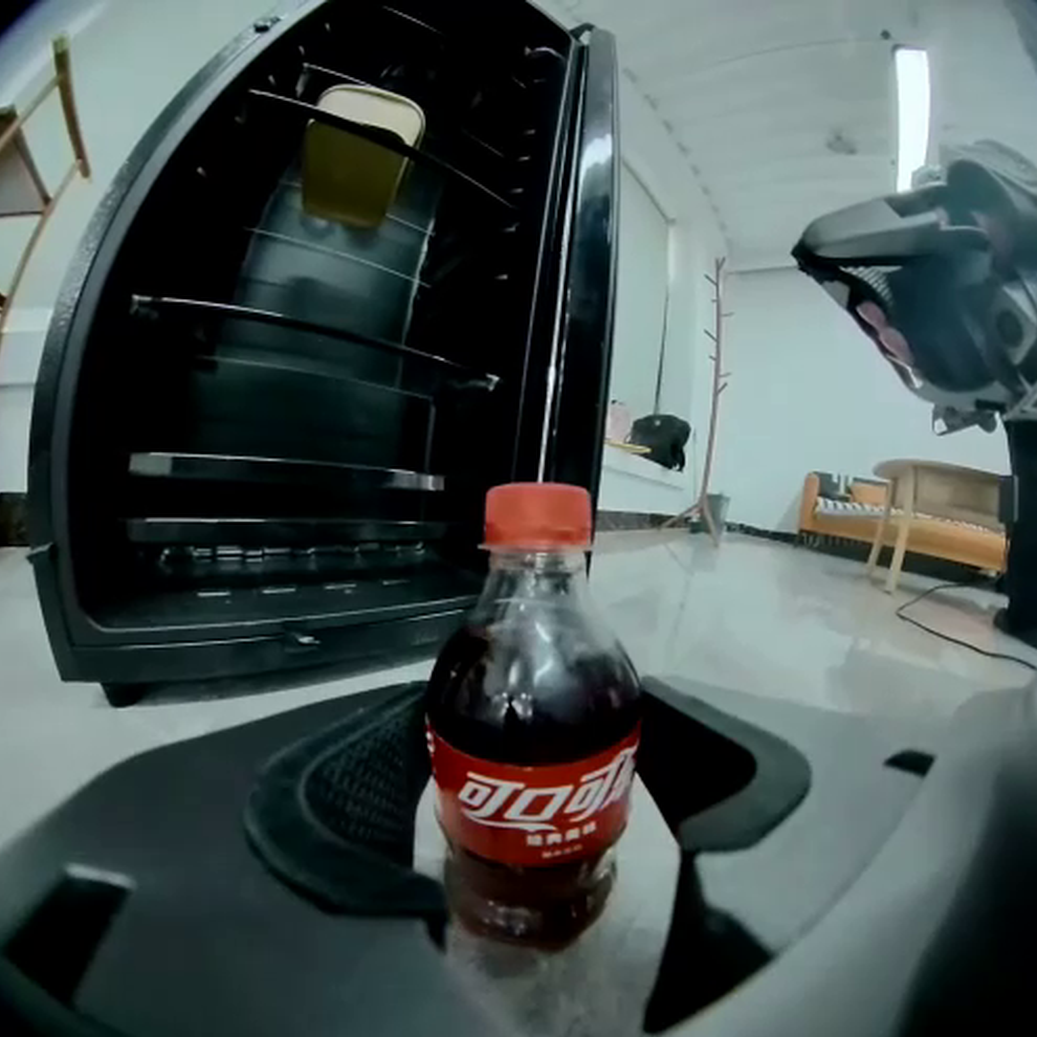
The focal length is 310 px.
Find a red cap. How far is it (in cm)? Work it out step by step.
Position in the image: (541, 514)
Edge pixels: (484, 517), (589, 517)
Size in the image = 589 - 484 = 105 px
True size ≈ 3.6 cm
Depth = focal length × true size / size in the image = 310 × 3.6 / 105 = 10.6 cm
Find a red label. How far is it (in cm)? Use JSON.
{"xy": [531, 799], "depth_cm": 8.2}
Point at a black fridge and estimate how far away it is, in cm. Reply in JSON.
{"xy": [288, 376], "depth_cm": 27.7}
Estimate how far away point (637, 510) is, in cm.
168.6
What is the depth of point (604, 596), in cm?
53.5
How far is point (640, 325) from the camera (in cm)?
185.2
